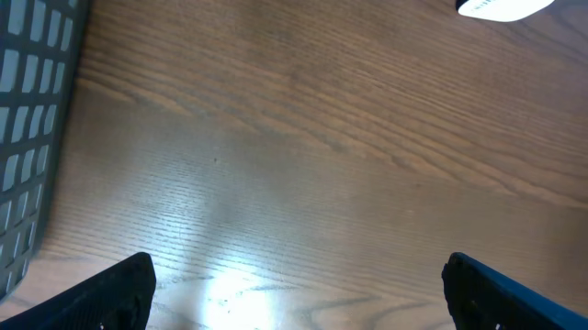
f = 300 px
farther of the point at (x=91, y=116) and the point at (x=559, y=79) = the point at (x=559, y=79)
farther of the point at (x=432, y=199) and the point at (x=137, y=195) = the point at (x=432, y=199)
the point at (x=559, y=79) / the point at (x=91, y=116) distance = 58.0 centimetres
